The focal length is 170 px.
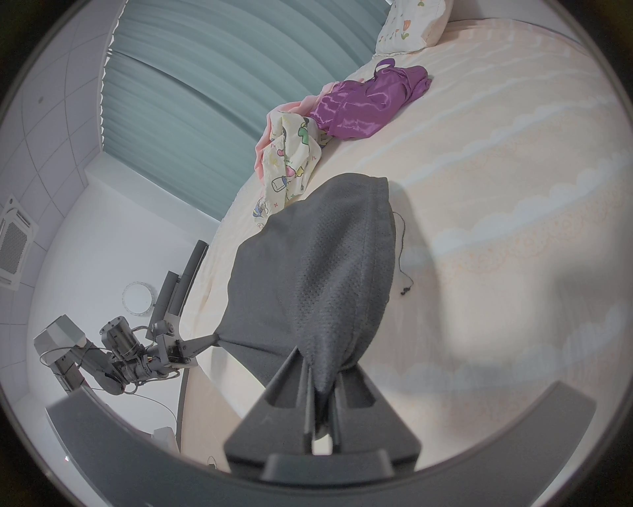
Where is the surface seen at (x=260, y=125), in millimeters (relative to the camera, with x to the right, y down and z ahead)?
(-528, -1218, 1343)

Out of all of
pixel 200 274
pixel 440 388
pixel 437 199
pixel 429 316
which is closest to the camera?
pixel 440 388

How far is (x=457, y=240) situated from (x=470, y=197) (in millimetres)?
35

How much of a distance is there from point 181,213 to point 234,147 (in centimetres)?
149.9

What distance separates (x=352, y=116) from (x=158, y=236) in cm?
313.0

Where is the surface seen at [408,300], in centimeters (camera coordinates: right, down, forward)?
(5.8, 2.9, 9.7)

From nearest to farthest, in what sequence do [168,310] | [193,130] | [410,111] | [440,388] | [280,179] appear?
[440,388]
[410,111]
[280,179]
[193,130]
[168,310]

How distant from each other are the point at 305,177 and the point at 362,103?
0.515ft

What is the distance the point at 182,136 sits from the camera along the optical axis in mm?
1369

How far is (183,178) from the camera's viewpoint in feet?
6.213

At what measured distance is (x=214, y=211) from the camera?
246.7 cm

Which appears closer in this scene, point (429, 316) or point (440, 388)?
point (440, 388)

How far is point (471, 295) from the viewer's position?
0.070 m

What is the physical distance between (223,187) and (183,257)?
4.311 feet

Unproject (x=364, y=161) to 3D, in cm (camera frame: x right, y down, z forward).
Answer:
(6.4, -12.1, 20.3)

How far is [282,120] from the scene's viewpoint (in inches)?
9.69

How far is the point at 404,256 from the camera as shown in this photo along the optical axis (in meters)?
0.112

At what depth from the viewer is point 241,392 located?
177mm

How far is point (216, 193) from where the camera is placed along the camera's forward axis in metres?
2.146

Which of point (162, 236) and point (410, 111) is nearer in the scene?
point (410, 111)

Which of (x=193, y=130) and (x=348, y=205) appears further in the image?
(x=193, y=130)

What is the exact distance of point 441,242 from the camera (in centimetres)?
9.5

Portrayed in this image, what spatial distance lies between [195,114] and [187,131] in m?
0.257
